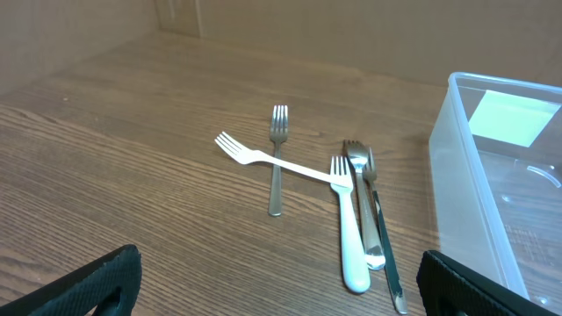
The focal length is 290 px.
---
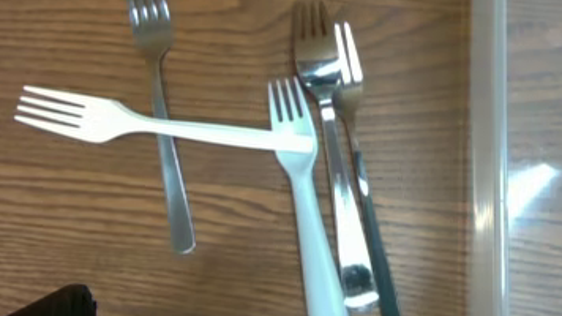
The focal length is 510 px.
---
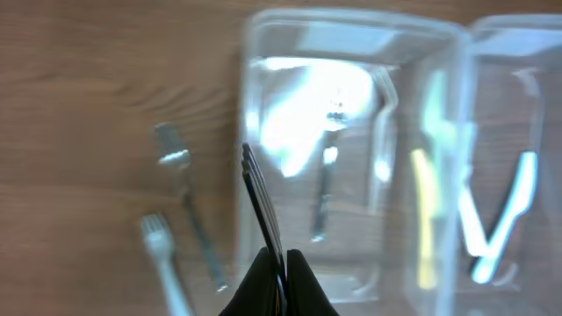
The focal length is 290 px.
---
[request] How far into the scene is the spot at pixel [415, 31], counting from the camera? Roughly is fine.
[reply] 24 cm
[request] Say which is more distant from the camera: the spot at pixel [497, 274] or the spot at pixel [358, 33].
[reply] The spot at pixel [497, 274]
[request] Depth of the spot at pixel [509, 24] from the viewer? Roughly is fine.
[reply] 24 cm
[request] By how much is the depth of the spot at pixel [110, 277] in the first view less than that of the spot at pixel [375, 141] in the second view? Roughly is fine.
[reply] 22 cm
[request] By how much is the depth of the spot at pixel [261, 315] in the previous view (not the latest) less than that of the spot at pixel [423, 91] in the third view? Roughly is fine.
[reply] 5 cm
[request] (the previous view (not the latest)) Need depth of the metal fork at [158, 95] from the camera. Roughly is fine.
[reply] 32 cm
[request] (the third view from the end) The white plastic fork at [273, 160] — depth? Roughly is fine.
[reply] 34 cm
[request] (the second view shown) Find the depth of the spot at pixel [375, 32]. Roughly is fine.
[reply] 31 cm
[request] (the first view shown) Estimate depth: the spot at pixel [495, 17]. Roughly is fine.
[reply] 46 cm
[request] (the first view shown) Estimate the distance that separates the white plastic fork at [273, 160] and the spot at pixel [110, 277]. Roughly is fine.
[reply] 27 cm
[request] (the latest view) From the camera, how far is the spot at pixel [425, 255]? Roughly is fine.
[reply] 36 cm
